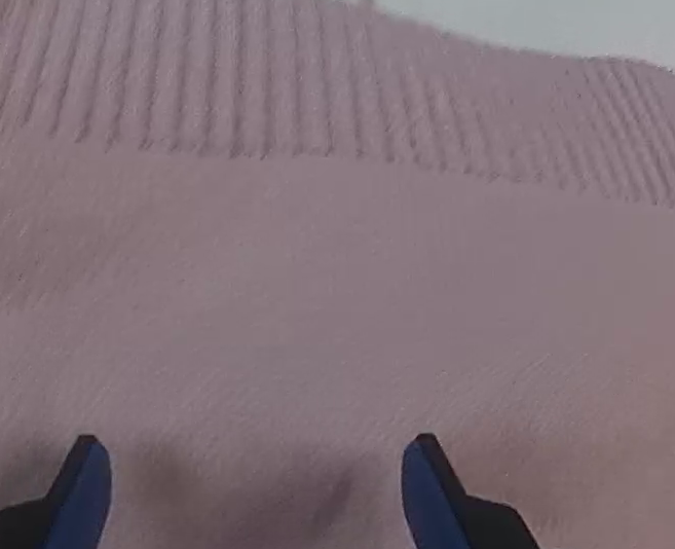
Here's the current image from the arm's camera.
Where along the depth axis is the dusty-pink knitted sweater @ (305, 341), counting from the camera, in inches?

6.1 in

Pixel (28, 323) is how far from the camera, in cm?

13.4 cm

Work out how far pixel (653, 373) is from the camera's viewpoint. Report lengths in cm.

18.7 cm

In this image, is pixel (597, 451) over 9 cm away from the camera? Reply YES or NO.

YES

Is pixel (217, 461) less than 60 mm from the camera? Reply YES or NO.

NO

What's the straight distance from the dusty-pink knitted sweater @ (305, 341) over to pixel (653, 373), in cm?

11.8 cm

